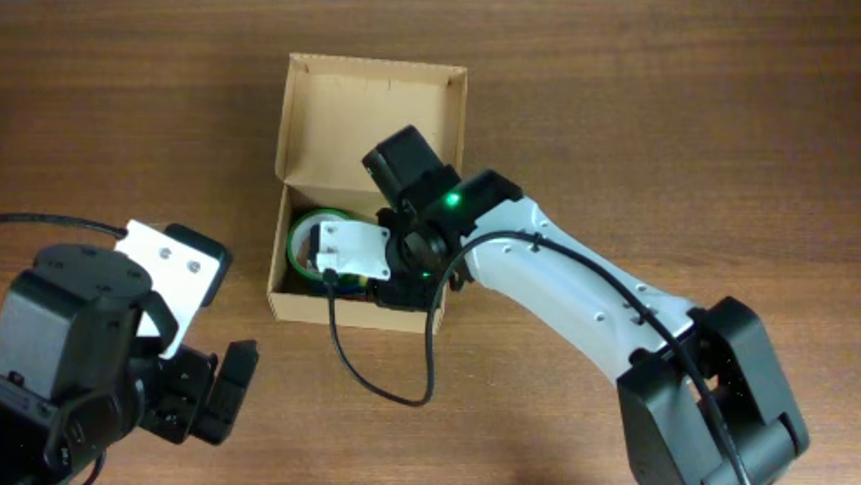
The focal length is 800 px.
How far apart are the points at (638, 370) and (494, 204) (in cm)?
18.9
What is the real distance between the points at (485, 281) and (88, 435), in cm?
31.7
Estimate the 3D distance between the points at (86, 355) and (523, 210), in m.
0.338
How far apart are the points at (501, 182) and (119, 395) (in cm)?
33.1
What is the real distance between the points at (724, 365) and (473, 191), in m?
0.222
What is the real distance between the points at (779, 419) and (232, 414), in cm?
34.1
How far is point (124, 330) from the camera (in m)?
0.396
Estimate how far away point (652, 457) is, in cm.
48.1
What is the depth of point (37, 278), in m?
0.369
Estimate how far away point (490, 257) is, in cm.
58.5
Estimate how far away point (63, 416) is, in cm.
37.9
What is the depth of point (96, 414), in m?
0.424
